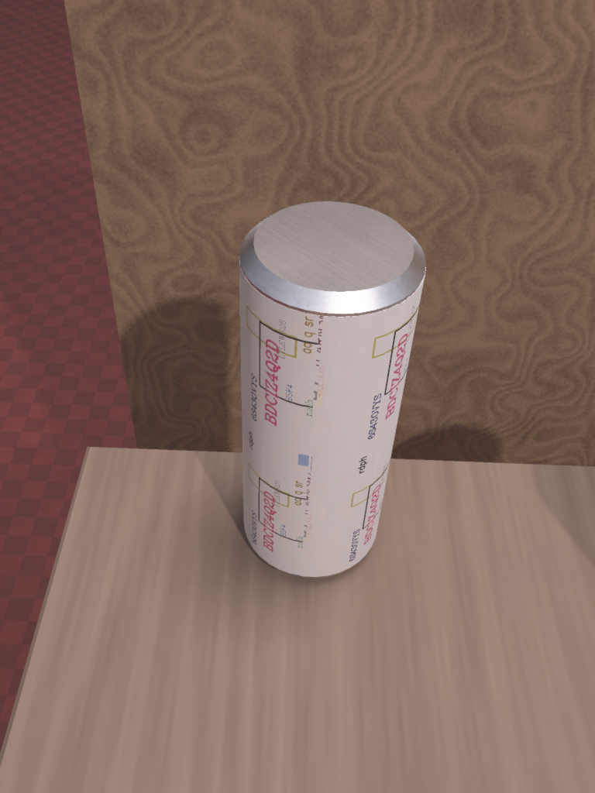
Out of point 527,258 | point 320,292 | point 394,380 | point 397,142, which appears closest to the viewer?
point 320,292

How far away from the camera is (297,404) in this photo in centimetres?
22.6

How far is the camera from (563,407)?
47.1 cm

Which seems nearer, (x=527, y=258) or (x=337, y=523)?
(x=337, y=523)

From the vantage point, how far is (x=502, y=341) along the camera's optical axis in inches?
17.12

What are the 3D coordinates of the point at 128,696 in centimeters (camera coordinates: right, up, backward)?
(-5.7, -10.1, -25.8)

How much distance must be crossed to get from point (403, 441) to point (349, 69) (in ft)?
0.788

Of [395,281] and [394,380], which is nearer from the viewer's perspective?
[395,281]

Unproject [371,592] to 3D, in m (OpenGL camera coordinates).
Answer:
(0.028, -0.074, -0.290)

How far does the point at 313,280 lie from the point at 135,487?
0.505ft

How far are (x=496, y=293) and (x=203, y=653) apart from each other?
0.805 feet

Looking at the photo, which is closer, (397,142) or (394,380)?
(394,380)

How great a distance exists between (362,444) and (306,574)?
0.071 metres

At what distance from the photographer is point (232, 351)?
17.48 inches

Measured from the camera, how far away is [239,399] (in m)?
0.471

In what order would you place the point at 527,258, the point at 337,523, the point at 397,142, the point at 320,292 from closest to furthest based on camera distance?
1. the point at 320,292
2. the point at 337,523
3. the point at 397,142
4. the point at 527,258

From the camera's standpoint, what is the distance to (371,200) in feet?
1.225

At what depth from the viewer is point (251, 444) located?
0.837 ft

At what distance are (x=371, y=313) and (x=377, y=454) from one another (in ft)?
0.209

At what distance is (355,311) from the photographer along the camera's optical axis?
20.1cm

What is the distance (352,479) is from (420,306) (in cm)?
19.0

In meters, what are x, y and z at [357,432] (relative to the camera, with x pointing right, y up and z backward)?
(0.018, -0.011, -0.235)

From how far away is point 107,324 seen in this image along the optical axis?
139.0cm
